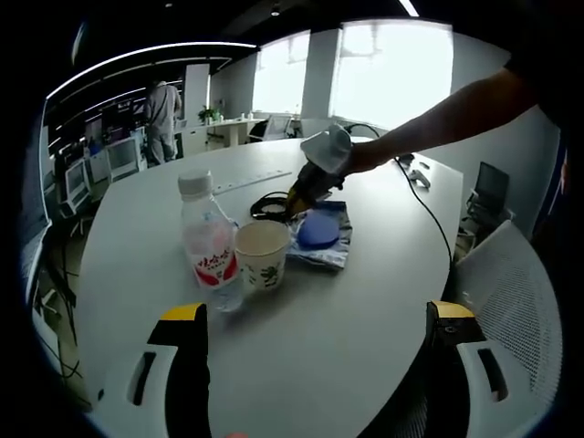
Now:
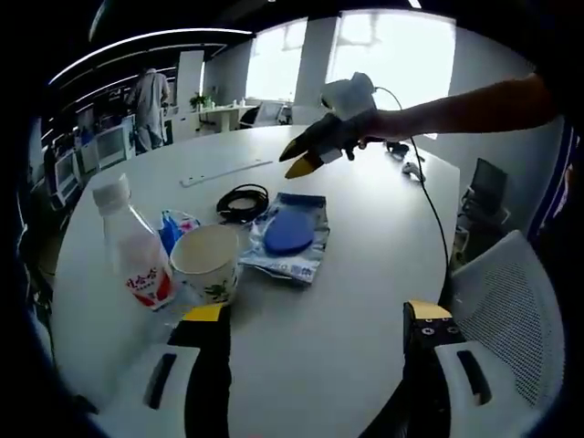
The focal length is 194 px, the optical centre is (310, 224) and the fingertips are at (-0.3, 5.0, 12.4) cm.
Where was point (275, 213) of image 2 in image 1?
[304, 215]
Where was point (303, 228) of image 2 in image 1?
[330, 227]
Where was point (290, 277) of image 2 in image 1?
[327, 263]
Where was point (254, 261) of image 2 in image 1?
[293, 252]
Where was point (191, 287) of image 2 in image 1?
[248, 270]
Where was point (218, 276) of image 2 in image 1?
[274, 258]
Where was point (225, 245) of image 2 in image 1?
[279, 233]
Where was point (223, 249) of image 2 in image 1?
[278, 237]
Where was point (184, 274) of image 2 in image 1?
[248, 256]
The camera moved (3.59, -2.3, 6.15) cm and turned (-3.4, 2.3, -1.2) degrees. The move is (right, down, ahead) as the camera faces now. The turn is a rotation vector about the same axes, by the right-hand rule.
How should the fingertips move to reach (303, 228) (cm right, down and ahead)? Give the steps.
Match in image 1: (330, 227)
Lens distortion: small
With the camera's turn undone = (330, 227) rotated by (3.4, -2.3, 1.2) degrees = (322, 216)
Disparity in x = 322 - 303 = 19 px
Pixels from centre = 322 - 310 = 12 px
Depth = (focal length * move right - pixels from centre * move ahead) / disparity = (194 * 3.59 - 12 * 6.15) / 19 = (696.46 - 73.8) / 19 = 622.66 / 19 = 32.8 cm
Right of the camera = (x - centre x) * depth / focal length = (303 - 310) * 32.8 / 194 = -1.2 cm
Down from the camera = (y - centre y) * depth / focal length = (228 - 224) * 32.8 / 194 = 0.7 cm
From the fingertips = (right, down, depth) - fingertips = (-1.2, 0.7, 32.8) - (-0.3, 5.0, 12.4) = (-0.9, -4.3, 20.4) cm
Would closing now pinch that exact spot? no
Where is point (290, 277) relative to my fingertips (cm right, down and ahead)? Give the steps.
Match in image 1: (327, 263)
Lens distortion: small
With the camera's turn undone = (327, 263) rotated by (3.4, -2.3, 1.2) degrees = (318, 251)
Disparity in x = 318 - 290 = 28 px
Pixels from centre = 318 - 310 = 8 px
Depth = (focal length * move right - pixels from centre * move ahead) / disparity = (194 * 3.59 - 8 * 6.15) / 28 = (696.46 - 49.2) / 28 = 647.26 / 28 = 23.1 cm
Right of the camera ~ -2.5 cm
Down from the camera ~ 6.5 cm
From the fingertips = (right, down, depth) - fingertips = (-2.5, 6.5, 23.1) - (-0.3, 5.0, 12.4) = (-2.2, 1.5, 10.7) cm
Would closing now pinch that exact spot? no
